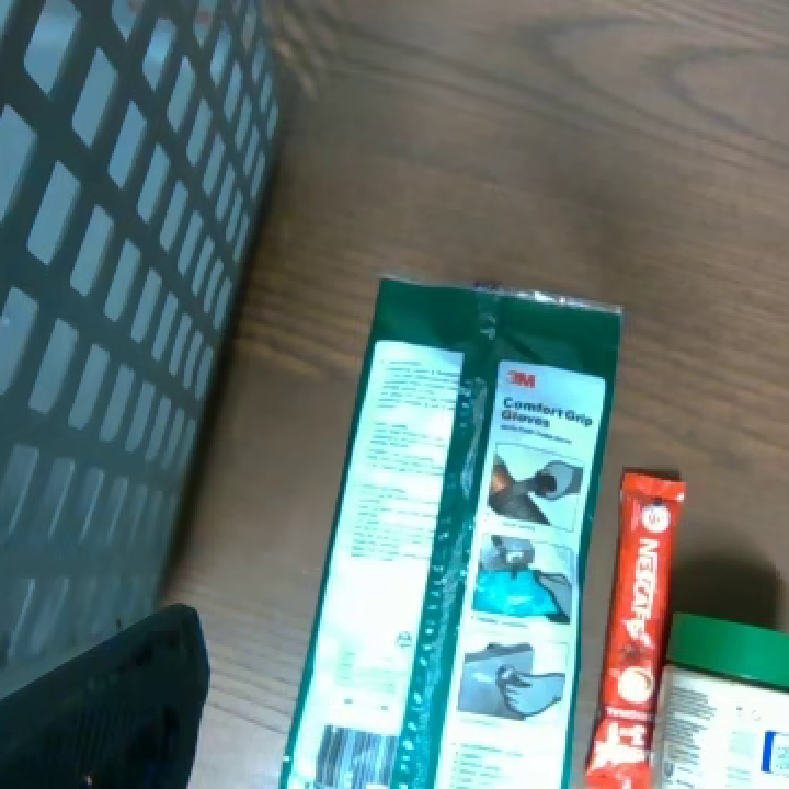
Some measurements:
Cutting away the image from the top down, is the red packet at 654,494 gone before the long green glove package? Answer: Yes
Would it be false to say the red packet at 654,494 is to the left of the long green glove package from the camera's view? Answer: Yes
Would pulling the red packet at 654,494 toward the long green glove package mean dragging it to the right in the image? Answer: No
